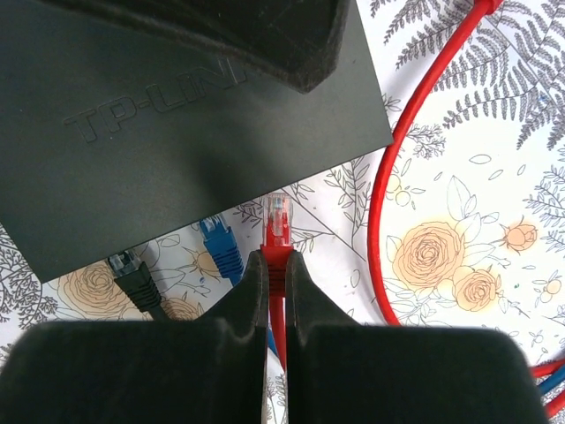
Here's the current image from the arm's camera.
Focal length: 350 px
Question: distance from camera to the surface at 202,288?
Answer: 17.8 centimeters

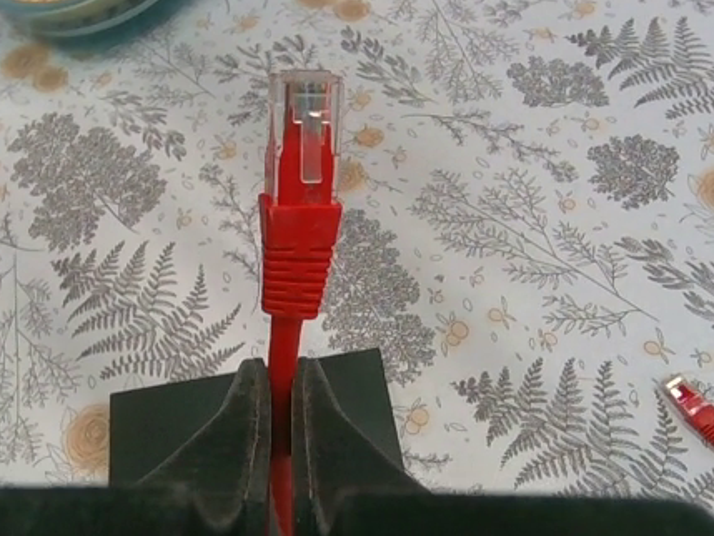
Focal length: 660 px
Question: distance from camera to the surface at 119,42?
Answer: 56.0 centimeters

